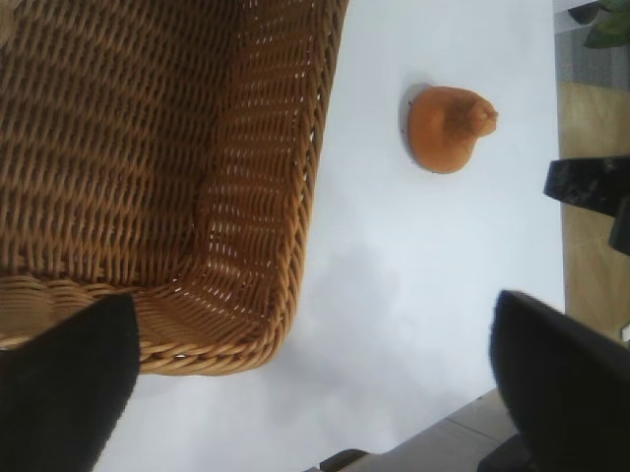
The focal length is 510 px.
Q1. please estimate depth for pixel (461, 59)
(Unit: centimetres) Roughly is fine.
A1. About 53 cm.

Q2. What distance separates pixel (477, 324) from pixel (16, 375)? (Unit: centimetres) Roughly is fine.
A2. About 54 cm.

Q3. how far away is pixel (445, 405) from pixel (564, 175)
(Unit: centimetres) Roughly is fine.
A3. About 32 cm.

